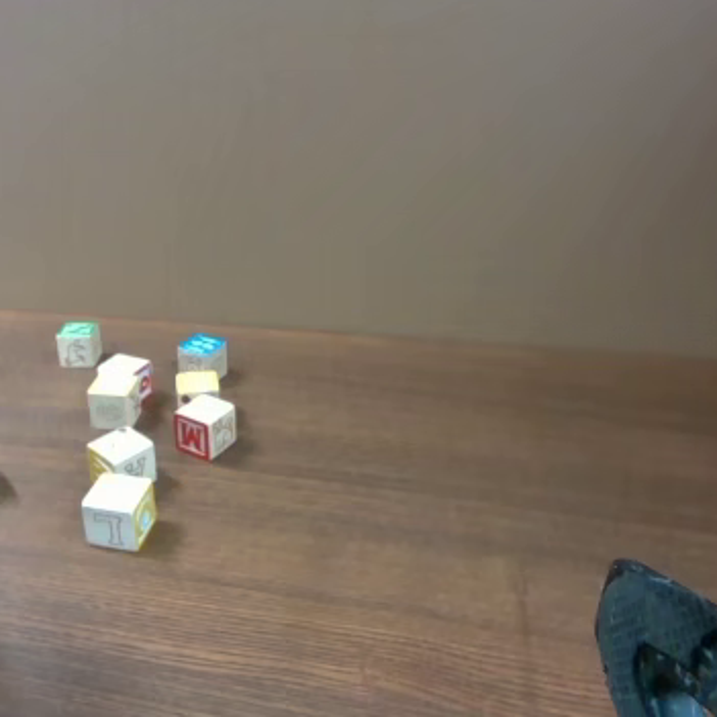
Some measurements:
[INFO] the plain white cube located at x=119, y=513 - width: 4.0 cm
